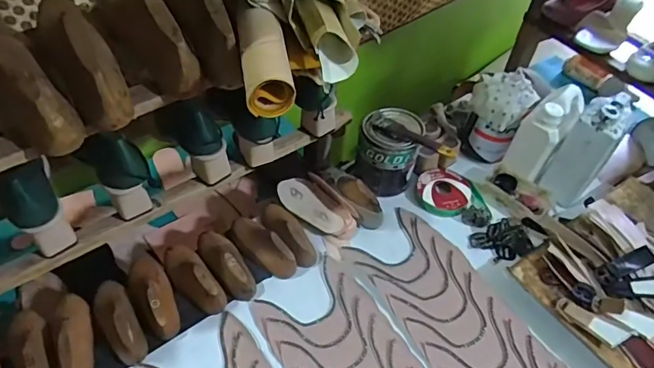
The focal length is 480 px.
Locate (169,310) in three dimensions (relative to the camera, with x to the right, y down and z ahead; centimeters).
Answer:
(-22.7, 18.1, 68.7)

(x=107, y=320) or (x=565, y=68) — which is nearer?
(x=107, y=320)

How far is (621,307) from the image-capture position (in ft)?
2.23

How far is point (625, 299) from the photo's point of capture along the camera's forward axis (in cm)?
69.2

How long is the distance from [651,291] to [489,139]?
362 mm

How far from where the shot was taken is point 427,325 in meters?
0.72

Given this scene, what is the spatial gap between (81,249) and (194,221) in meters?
0.33

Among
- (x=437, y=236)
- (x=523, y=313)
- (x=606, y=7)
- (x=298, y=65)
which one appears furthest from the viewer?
(x=606, y=7)

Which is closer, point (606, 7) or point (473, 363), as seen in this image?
point (473, 363)

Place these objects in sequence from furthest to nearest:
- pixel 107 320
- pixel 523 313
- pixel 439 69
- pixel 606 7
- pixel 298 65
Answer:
1. pixel 439 69
2. pixel 606 7
3. pixel 523 313
4. pixel 107 320
5. pixel 298 65

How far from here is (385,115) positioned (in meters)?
0.83

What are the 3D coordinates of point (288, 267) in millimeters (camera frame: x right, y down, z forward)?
(-62, 133, 763)

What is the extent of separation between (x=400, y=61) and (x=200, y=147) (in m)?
1.04

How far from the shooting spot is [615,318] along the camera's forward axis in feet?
2.26

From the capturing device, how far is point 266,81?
486 mm

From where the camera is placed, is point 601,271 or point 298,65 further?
point 601,271

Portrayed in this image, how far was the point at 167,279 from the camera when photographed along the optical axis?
0.73m

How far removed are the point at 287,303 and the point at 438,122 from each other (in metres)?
0.46

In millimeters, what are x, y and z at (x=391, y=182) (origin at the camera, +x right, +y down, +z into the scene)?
(119, -3, 886)

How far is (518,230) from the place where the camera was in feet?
2.67

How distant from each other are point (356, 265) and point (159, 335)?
0.31 meters

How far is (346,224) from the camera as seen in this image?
814mm

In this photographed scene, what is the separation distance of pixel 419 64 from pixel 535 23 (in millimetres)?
518
